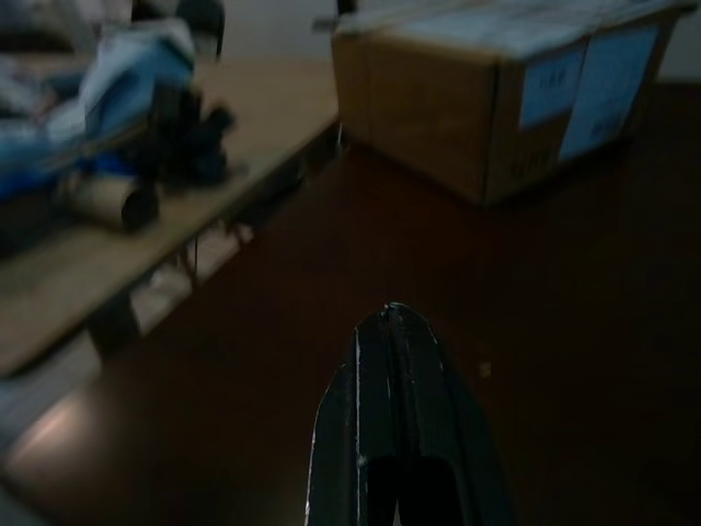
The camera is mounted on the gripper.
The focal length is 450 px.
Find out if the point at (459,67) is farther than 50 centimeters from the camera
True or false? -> false
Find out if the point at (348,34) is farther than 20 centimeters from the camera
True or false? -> true
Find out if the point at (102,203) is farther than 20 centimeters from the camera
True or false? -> true
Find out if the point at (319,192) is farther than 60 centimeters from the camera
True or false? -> false
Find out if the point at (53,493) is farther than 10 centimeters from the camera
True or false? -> true
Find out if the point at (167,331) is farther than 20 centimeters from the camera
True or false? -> true
